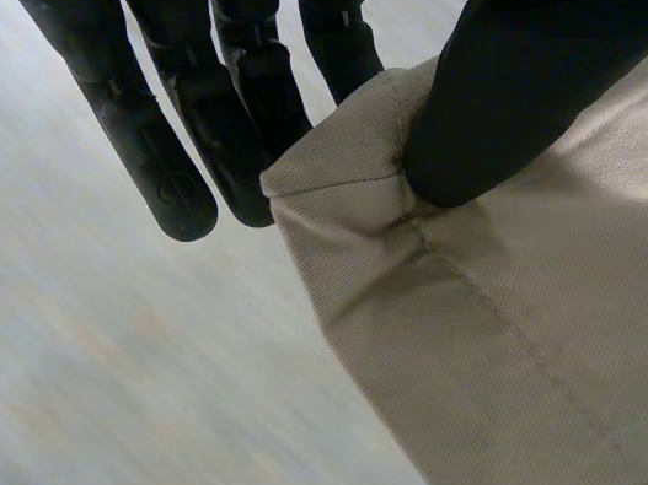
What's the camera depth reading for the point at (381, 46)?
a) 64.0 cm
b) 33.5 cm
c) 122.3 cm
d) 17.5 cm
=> a)
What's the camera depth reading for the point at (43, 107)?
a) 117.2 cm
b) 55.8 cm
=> b)
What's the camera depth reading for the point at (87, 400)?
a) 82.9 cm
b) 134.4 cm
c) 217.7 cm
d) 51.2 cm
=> d)
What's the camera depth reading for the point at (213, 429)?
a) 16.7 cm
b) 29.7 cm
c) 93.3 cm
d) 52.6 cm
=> d)
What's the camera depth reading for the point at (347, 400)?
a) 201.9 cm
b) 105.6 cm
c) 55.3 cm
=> c)
